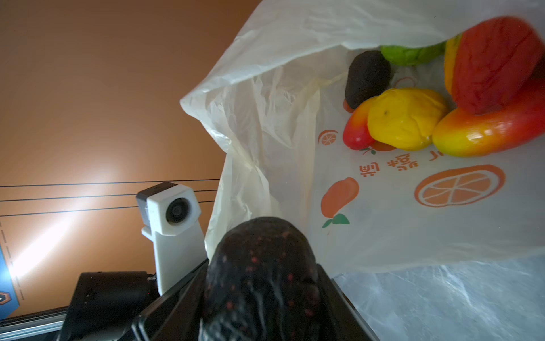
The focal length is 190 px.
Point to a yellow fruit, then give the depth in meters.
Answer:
(403, 118), 0.205 meters

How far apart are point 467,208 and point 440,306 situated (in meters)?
0.153

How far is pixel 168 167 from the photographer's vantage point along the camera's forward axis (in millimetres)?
571

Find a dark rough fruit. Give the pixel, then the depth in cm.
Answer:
(259, 277), 6.7 cm

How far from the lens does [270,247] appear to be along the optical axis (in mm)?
74

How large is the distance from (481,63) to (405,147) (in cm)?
9.9

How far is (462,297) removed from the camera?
0.208m

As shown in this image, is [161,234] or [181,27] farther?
[181,27]

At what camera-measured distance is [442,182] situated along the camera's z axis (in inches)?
6.98

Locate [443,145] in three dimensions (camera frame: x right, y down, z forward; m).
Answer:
(0.173, -0.017, 0.186)

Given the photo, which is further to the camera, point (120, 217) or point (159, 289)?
point (120, 217)

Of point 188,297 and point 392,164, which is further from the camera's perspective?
point 392,164

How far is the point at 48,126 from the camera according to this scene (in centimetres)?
45.4

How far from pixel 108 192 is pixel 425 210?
69.2cm

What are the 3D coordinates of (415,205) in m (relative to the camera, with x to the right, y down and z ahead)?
(0.142, 0.036, 0.181)

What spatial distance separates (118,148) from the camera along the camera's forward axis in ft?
1.688

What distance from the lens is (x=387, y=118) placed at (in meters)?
0.217

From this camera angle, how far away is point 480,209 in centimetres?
14.6
